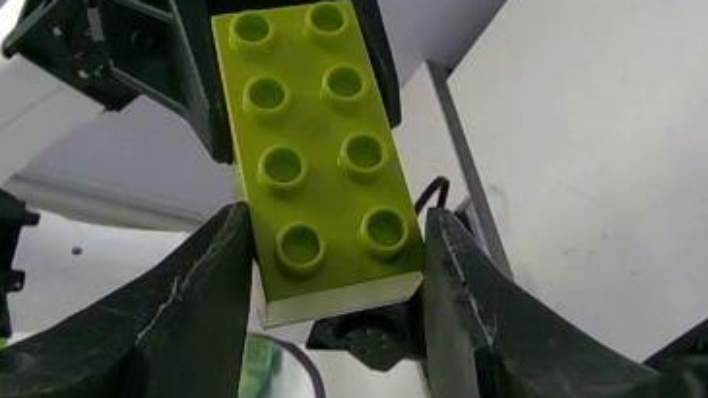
Quick one: depth of the yellow-green brick near 313,150? Roughly is fine.
The yellow-green brick near 313,150 is at a depth of 6 inches.
